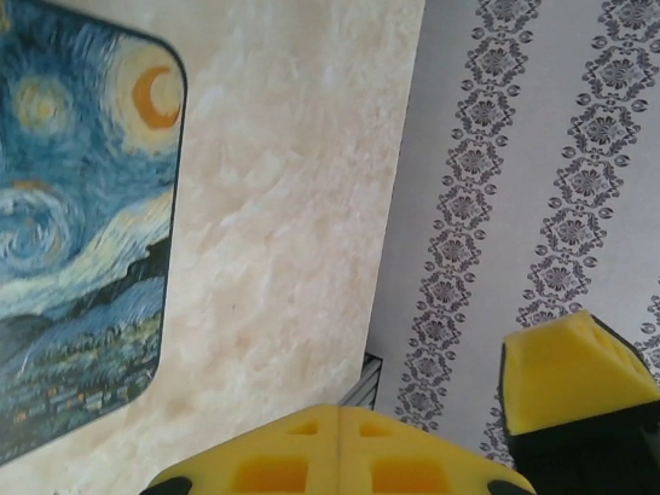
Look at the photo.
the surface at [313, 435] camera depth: 0.077m
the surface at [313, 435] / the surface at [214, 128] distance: 0.240m
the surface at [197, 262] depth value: 0.302m
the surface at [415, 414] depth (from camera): 0.711m
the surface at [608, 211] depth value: 0.538m
